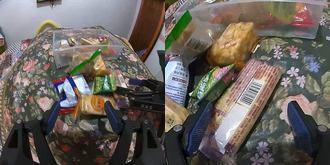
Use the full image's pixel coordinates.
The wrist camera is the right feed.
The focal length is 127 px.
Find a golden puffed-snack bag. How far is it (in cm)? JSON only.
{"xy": [232, 44], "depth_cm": 15.7}
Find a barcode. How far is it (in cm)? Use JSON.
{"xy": [248, 97], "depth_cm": 11.9}
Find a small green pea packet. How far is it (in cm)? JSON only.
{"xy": [214, 83], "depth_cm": 11.9}
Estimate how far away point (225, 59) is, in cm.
15.6
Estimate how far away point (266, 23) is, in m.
0.180
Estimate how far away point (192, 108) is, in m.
0.150
